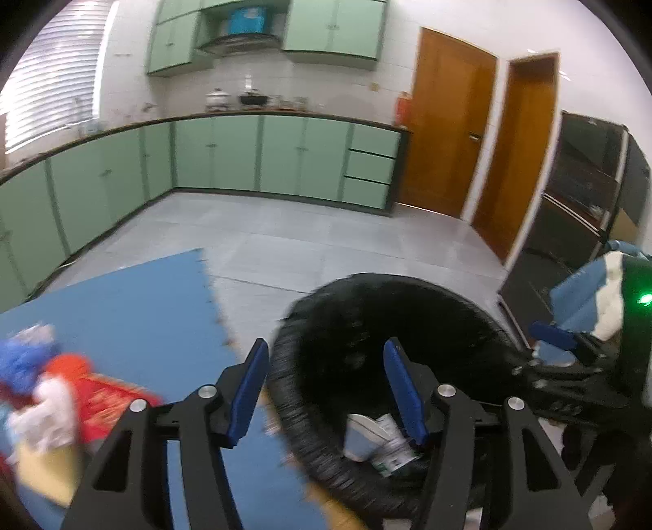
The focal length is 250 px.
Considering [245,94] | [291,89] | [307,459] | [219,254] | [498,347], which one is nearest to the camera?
[307,459]

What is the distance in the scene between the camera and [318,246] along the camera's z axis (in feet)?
4.840

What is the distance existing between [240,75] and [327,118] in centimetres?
120.6

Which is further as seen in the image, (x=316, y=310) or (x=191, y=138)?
(x=191, y=138)

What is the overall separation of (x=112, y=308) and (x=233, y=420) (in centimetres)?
33.4

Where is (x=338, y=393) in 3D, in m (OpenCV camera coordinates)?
(0.021, 0.203, 0.406)

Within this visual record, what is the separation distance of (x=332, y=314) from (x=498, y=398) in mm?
272

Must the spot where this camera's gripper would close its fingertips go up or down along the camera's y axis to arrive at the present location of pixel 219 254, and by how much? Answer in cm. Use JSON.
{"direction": "up", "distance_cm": 16.2}

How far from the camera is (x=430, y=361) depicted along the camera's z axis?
1.267 ft

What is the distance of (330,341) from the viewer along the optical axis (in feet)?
1.057

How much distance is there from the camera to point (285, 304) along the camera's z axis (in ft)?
3.440

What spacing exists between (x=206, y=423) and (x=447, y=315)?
0.380 m

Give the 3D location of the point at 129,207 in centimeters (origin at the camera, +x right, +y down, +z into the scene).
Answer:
(-155.2, -55.3, 146.8)

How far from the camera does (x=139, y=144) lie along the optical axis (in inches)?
53.18

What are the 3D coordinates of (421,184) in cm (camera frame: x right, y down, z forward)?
(97.0, -94.4, 229.0)

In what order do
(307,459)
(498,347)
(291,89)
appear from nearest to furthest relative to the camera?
1. (307,459)
2. (498,347)
3. (291,89)

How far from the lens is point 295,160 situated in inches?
71.94

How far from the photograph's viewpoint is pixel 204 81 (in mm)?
1785

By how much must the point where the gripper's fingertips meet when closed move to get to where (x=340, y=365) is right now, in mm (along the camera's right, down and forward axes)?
(22, 102, 242)

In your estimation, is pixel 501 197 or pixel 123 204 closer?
pixel 123 204

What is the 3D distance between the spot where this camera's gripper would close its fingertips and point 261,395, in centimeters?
13.0

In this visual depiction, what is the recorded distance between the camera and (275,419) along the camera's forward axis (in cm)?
19.4

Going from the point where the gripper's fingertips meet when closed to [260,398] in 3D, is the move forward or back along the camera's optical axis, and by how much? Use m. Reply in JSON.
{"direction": "forward", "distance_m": 0.080}

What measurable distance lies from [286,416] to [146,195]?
7.325ft

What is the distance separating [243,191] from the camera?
2.020m

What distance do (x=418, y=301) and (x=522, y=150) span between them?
2.361 meters

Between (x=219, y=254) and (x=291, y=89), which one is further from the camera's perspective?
(x=291, y=89)
